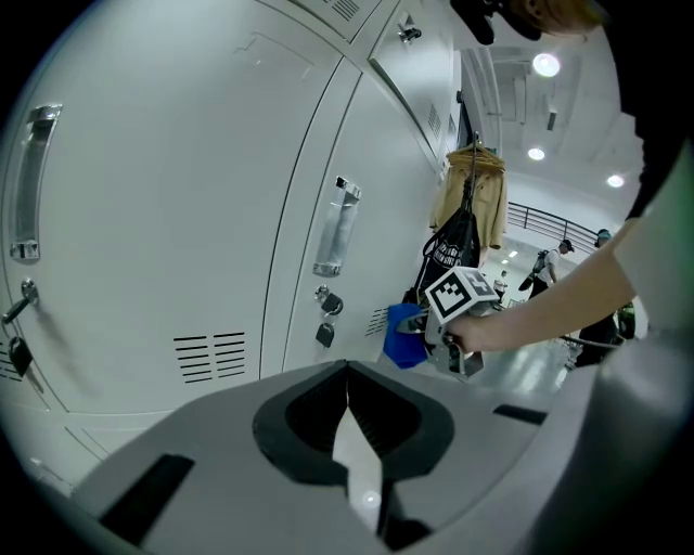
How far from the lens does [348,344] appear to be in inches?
11.22

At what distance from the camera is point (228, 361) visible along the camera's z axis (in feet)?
0.45

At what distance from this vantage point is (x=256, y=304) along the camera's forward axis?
0.14 m

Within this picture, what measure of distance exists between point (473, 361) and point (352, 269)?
0.809ft

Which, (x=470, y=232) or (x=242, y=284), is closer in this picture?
(x=242, y=284)

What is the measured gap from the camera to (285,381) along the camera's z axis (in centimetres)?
7.5

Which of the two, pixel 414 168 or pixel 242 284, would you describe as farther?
pixel 414 168

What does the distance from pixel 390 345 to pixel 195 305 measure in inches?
13.56

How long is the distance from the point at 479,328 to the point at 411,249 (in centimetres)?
19.8

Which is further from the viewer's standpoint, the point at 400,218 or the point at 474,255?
the point at 474,255

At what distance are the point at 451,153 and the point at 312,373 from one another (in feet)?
5.45

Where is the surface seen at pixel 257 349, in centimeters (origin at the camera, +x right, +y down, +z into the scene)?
(-9.7, 7.6, 15.8)

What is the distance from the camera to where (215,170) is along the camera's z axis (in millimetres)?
84

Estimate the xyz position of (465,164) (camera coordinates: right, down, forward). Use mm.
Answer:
(960, -936, 983)

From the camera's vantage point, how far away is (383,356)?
1.367 ft

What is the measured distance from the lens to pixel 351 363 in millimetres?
99

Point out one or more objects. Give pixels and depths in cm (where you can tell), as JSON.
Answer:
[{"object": "white locker doors", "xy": [184, 217]}, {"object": "blue cloth", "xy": [405, 333], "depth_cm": 32.1}]

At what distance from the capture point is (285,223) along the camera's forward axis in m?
0.14
